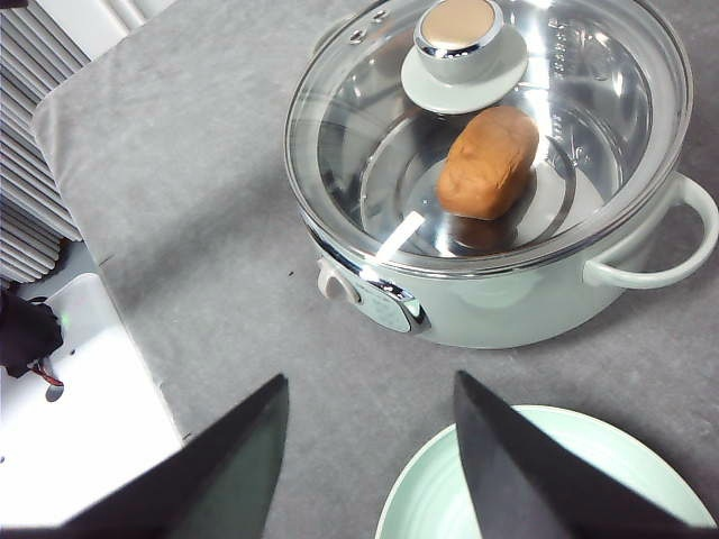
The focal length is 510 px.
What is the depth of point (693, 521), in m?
0.284
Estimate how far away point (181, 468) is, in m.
0.080
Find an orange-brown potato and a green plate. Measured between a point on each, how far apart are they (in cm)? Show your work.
Orange-brown potato: pixel (485, 174), depth ~ 33.5 cm
Green plate: pixel (428, 505), depth ~ 33.5 cm
Offset across the image ~ 22.1 cm
Depth offset = 33.5 - 33.5 = 0.0 cm
Straight-line distance = sqrt(offset across the image**2 + depth offset**2) = sqrt(22.1**2 + 0.0**2) = 22.1 cm
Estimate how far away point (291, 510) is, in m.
0.366
